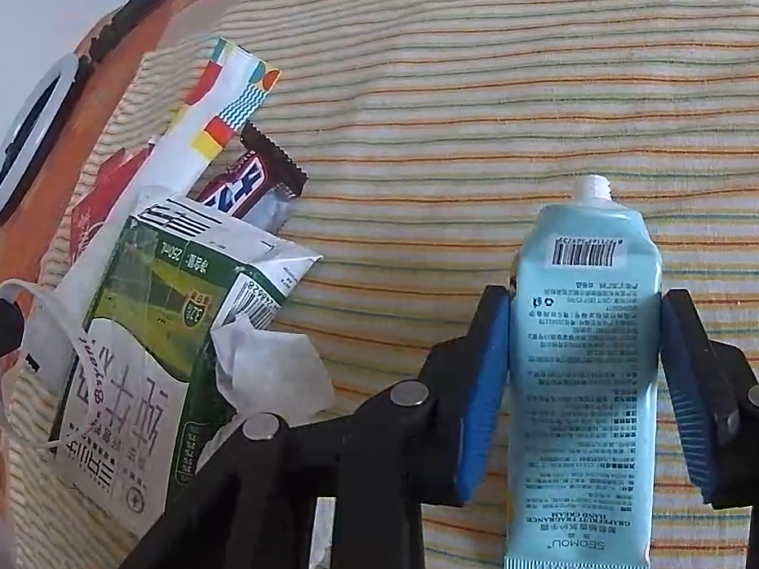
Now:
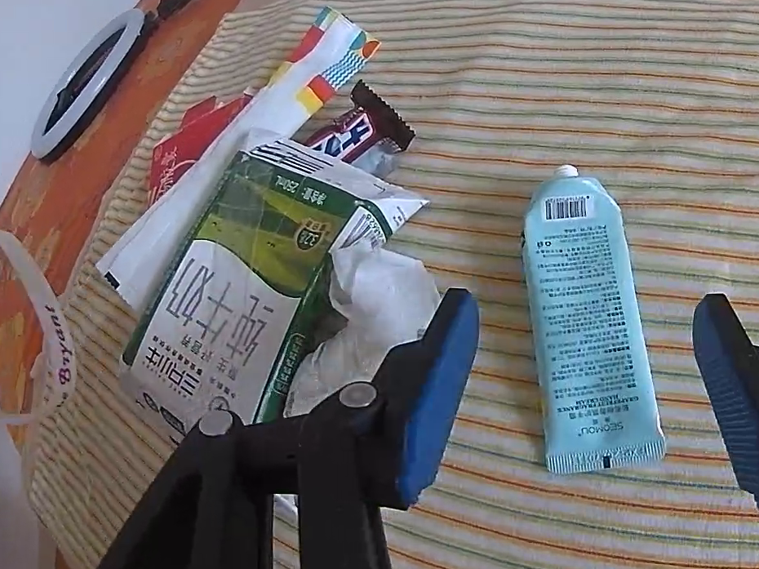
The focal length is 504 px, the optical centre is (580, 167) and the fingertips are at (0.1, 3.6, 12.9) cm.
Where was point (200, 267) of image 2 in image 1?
[101, 348]
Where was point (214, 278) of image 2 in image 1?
[114, 360]
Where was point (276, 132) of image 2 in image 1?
[169, 188]
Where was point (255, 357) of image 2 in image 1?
[157, 446]
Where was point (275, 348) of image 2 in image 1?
[172, 437]
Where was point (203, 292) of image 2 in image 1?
[106, 376]
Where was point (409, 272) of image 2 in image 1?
[288, 350]
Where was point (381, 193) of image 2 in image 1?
[268, 252]
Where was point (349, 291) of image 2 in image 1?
[231, 376]
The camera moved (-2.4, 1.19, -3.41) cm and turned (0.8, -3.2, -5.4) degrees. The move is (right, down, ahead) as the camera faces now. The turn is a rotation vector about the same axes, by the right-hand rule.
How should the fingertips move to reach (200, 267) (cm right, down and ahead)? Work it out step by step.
Match in image 1: (101, 348)
Lens distortion: too large to triangulate
Depth by eye ~ 15.2 cm
Right of the camera ~ -14.8 cm
Down from the camera ~ 3.9 cm
Offset = (right, down, depth) - fingertips = (-14.8, 3.9, 15.2) - (0.1, 3.6, 12.9) = (-14.9, 0.3, 2.3) cm
Would the fingertips close on that exact spot? no
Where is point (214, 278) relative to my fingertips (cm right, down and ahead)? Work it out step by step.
Match in image 1: (114, 360)
Lens distortion: too large to triangulate
Depth by eye ~ 15.1 cm
Right of the camera ~ -14.0 cm
Down from the camera ~ 4.2 cm
Offset = (right, down, depth) - fingertips = (-14.0, 4.2, 15.1) - (0.1, 3.6, 12.9) = (-14.1, 0.6, 2.2) cm
Would the fingertips close on that exact spot? no
